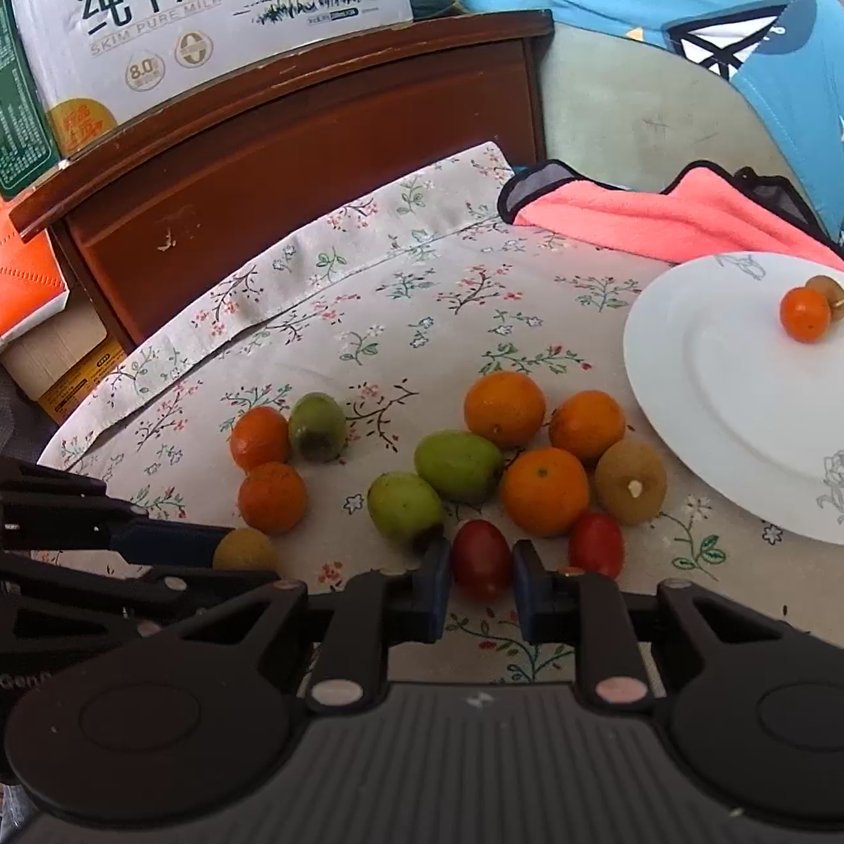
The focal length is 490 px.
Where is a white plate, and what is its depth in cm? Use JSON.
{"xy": [843, 437], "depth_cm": 17.6}
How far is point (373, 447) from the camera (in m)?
0.221
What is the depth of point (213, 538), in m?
0.165
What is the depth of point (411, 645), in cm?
15.8
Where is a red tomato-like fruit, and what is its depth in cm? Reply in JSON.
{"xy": [483, 561], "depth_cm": 13.7}
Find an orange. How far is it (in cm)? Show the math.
Position in the image: (544, 491)
Edge pixels: (517, 524), (574, 457)
Span in pixels = sqrt((574 - 517)^2 + (524 - 457)^2) = 88 px
Actual span: about 3.1 cm
Distance from the camera = focal length * actual span / span in pixels = 490 * 3.1 / 88 = 17.3 cm
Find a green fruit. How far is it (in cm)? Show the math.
Position in the image: (461, 464)
Edge pixels: (415, 452), (498, 478)
Span in pixels = sqrt((498 - 415)^2 + (478 - 452)^2) = 87 px
Actual span: about 3.4 cm
Distance from the camera = focal length * actual span / span in pixels = 490 * 3.4 / 87 = 19.1 cm
